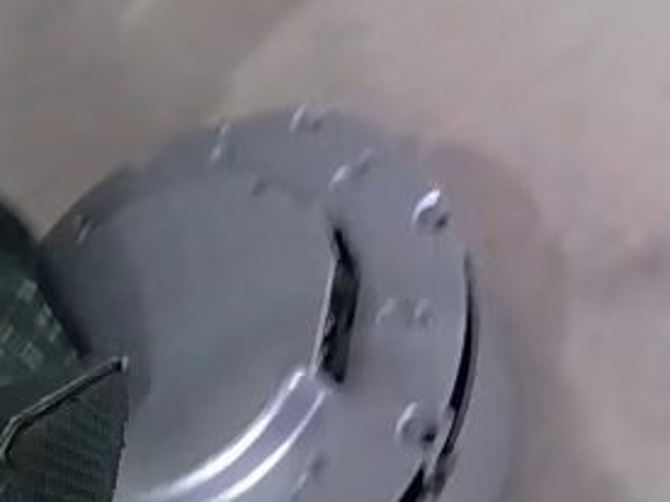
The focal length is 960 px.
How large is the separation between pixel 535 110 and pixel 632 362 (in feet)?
0.196

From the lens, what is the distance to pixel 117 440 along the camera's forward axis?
0.099 m

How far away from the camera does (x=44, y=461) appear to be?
0.078 meters

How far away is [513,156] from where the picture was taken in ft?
0.623

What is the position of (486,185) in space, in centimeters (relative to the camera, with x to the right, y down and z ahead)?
(3.0, -1.3, 18.9)

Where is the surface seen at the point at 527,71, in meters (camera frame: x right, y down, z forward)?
(0.040, -0.037, 0.200)

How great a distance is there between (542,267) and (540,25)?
61mm

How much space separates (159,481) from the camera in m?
0.136

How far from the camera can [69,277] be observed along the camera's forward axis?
0.527ft

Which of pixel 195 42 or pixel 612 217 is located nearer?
pixel 612 217

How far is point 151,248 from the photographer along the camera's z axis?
16.0 cm

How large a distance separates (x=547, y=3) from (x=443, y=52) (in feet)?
0.081

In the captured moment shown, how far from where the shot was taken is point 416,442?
130 millimetres

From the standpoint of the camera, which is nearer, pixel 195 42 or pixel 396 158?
pixel 396 158

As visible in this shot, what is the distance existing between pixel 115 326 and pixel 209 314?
1.6 centimetres

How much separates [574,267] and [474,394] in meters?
0.044

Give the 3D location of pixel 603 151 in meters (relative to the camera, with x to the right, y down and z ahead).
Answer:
(0.051, -0.019, 0.182)

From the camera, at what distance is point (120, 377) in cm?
10.0

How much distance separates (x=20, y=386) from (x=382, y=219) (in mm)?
74

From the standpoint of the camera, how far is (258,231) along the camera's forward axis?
0.501 feet
